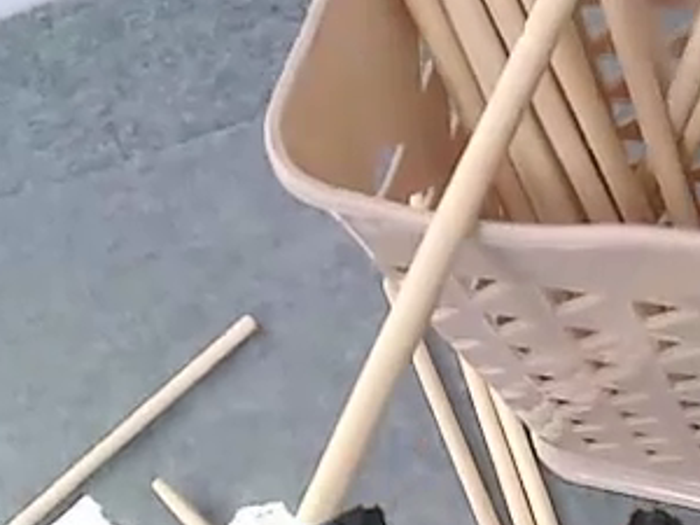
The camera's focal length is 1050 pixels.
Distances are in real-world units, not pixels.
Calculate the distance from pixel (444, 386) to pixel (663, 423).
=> 11.3 cm.
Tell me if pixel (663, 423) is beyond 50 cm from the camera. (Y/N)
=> N.
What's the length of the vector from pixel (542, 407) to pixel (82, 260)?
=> 23.7 cm.
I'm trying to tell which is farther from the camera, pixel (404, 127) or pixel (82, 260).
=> Pixel (82, 260).
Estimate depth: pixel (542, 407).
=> 24.2 cm.
